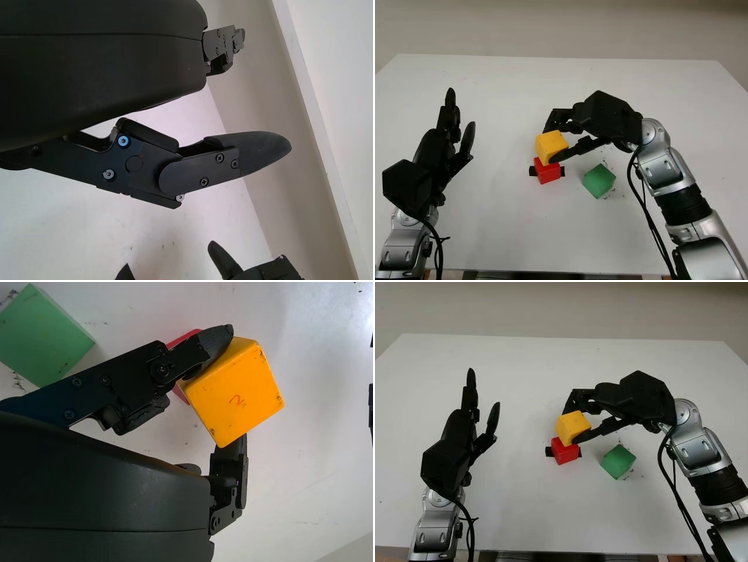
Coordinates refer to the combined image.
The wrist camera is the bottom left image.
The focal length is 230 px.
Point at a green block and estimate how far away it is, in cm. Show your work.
Position in the image: (38, 334)
Edge pixels: (10, 368), (63, 311)
Size in pixels = √((63 - 10)² + (368 - 311)²) = 78 px
Physical size ≈ 4.8 cm
Depth = focal length × physical size / size in pixels = 230 × 4.8 / 78 = 14.2 cm
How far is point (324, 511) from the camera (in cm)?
52.5
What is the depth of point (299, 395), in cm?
32.7
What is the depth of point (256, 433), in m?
0.326
